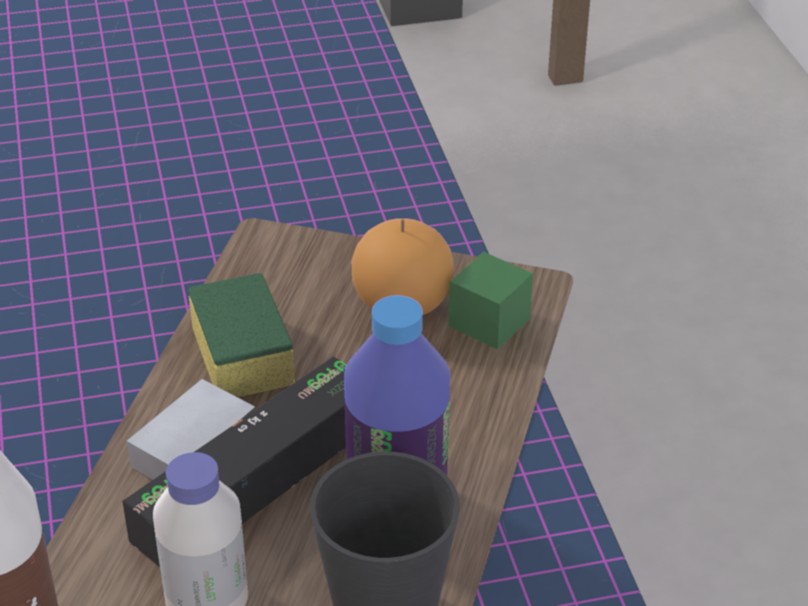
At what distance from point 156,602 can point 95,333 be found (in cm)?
26.8

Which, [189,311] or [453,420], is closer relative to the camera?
[453,420]

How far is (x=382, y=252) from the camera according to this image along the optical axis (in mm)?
1156

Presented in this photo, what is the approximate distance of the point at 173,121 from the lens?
140.8cm

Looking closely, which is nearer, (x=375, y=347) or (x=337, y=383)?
(x=375, y=347)

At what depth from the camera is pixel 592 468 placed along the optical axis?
239.6 cm

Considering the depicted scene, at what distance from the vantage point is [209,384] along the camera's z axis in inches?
43.52

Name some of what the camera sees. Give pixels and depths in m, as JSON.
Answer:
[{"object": "sponge", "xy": [241, 335], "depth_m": 1.122}, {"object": "block", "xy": [490, 300], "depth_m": 1.147}]

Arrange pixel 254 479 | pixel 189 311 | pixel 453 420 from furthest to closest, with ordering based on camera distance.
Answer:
pixel 189 311
pixel 453 420
pixel 254 479

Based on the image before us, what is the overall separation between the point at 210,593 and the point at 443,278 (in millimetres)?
321

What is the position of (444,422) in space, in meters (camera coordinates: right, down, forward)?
(0.025, 0.074, 0.983)

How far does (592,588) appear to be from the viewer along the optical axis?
999 millimetres

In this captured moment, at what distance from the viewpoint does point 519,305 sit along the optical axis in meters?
1.17

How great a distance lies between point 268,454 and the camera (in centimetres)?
103.0

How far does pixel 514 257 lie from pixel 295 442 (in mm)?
1779

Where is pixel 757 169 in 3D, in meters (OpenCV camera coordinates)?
(0.668, -0.252, 3.001)

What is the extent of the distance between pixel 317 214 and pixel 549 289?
0.21m

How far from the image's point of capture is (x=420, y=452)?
3.210 feet
